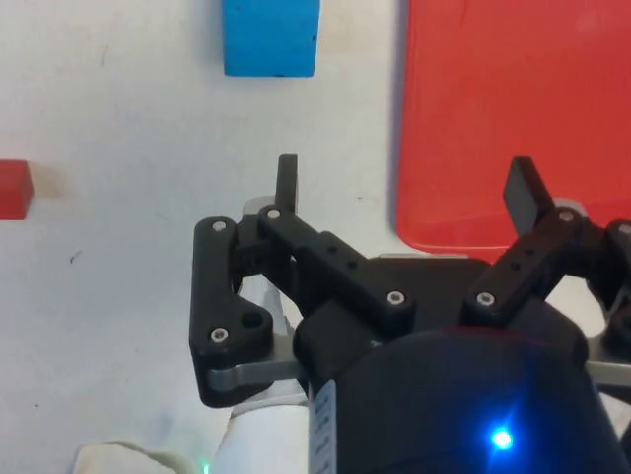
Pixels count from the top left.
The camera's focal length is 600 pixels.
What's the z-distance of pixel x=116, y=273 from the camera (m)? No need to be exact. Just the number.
0.49
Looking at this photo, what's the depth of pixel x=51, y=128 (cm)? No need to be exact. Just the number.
39
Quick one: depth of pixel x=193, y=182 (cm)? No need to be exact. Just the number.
44
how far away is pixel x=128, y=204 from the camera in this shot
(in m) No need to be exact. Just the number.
0.44
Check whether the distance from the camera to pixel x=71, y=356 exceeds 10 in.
yes
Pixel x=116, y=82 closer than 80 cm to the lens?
yes
